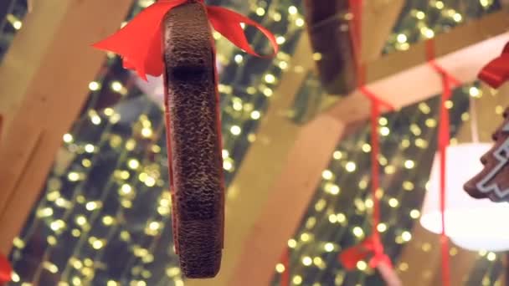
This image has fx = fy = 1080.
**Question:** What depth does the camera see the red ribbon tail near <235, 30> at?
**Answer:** 83.1 cm

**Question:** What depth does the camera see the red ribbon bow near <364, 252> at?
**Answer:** 140.3 cm

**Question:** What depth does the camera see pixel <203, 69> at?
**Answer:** 72.6 cm

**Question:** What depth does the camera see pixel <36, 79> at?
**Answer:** 121.1 cm

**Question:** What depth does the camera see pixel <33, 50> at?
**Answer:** 121.3 cm

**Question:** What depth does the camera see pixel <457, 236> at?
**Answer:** 123.4 cm

